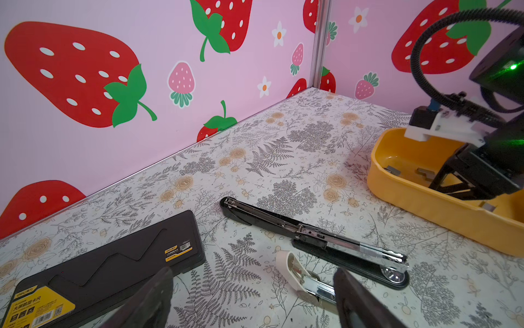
Gust hitting the black case at [99, 278] on its centre-facing side: would it move right or left in the photo?
Answer:
Left
Hand placement for shoving the yellow label at [42, 306] toward the gripper: right or left side of it, from the camera's view?
Answer:
Left
If the long black stapler at [379, 263] slid into the yellow label at [42, 306], which way would the yellow label at [42, 306] get knocked from the camera's view, right or left?
Answer:
Left
Is the gripper's horizontal pixel coordinate smaller or larger than the long black stapler at [379, 263]'s, when x is measured from the left edge of the camera image?
Answer:
Smaller
